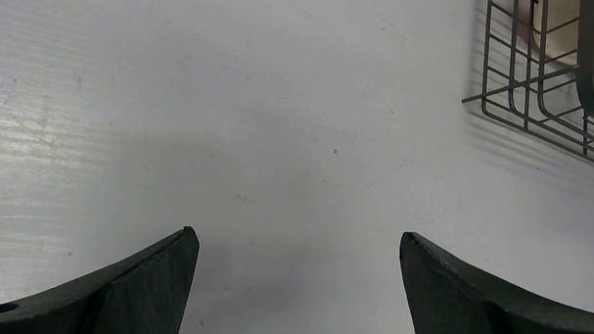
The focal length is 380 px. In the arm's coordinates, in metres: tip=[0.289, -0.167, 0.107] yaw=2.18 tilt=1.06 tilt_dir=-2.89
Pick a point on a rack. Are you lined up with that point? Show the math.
Rack: pixel (562, 104)
Spot straight below the gripper: (219, 231)
Gap right in the picture ≈ 0.386 m
Gap up in the picture ≈ 0.142 m
Picture right, in the arm's axes = (cos(yaw), sin(yaw)) = (cos(2.18), sin(2.18)) = (-0.572, 0.820)
Picture up, in the arm's axes = (-sin(yaw), cos(yaw)) = (-0.820, -0.572)
Move = gap right · picture right + gap up · picture up = 0.386 · (-0.572, 0.820) + 0.142 · (-0.820, -0.572) = (-0.337, 0.235) m
Goal = tip + move = (0.289, -0.167) + (-0.337, 0.235) = (-0.048, 0.068) m
Distance to move = √((-0.337)² + 0.235²) = 0.411 m
Lined up (within 0.02 m)? 0.411 ≥ 0.02, so no
